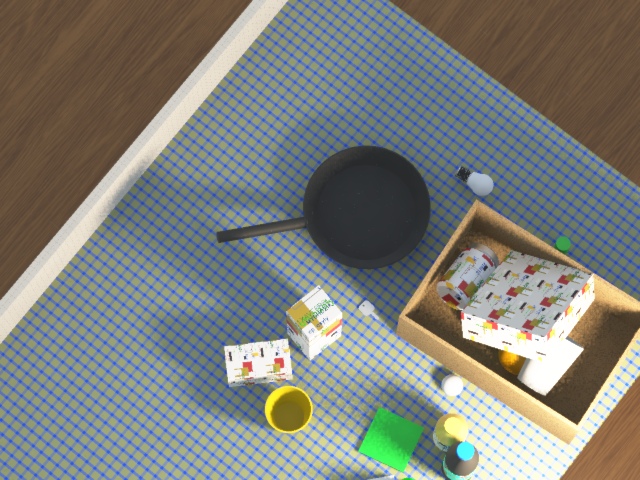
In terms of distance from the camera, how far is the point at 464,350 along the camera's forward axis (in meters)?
4.23

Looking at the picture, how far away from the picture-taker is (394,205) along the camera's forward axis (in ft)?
14.09

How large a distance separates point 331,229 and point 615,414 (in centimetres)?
101.7

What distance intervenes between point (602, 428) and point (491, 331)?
1.02m

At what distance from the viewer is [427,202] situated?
4.26 metres

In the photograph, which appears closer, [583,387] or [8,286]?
[583,387]

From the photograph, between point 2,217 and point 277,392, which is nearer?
point 277,392

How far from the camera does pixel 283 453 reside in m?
4.19

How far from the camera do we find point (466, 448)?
3.96 meters

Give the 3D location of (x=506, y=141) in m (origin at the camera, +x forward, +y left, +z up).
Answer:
(4.327, -0.356, 0.188)

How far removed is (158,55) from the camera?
5167 millimetres

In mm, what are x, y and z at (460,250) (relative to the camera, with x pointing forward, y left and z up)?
(4274, -265, -20)

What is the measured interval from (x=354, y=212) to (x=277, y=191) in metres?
0.15

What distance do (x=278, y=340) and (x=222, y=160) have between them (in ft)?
1.27

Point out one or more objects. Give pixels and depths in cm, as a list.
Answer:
- bulb (476, 181): 426.9 cm

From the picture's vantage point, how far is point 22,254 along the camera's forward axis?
5.06 m

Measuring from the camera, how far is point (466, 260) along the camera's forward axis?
4137mm

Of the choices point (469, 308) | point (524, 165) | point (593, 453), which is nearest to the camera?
point (469, 308)
